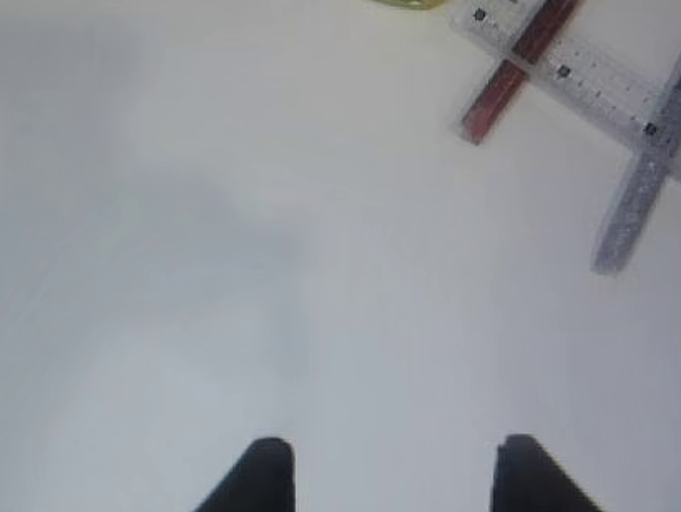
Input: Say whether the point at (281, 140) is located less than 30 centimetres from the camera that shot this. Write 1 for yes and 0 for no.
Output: 0
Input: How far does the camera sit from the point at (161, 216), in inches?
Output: Approximately 16.3 inches.
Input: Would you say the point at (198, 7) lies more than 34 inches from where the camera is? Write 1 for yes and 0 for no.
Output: 0
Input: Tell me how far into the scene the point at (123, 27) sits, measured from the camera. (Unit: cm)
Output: It's about 43.1 centimetres away.
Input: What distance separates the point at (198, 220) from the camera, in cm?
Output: I'd estimate 41.2 centimetres.
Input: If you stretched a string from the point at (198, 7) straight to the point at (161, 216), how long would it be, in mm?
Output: 111 millimetres
